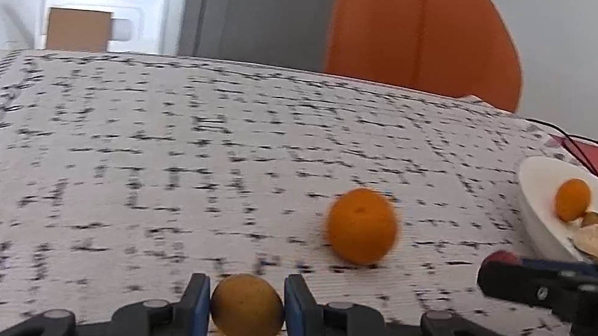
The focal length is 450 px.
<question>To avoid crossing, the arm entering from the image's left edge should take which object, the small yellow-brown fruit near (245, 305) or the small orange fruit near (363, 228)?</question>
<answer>the small yellow-brown fruit</answer>
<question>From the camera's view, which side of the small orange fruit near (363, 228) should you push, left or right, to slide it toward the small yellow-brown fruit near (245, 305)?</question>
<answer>right</answer>
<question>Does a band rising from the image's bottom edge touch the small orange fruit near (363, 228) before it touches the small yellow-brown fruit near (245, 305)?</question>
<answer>no</answer>
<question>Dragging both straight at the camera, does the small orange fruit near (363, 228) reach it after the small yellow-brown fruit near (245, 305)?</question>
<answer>yes</answer>
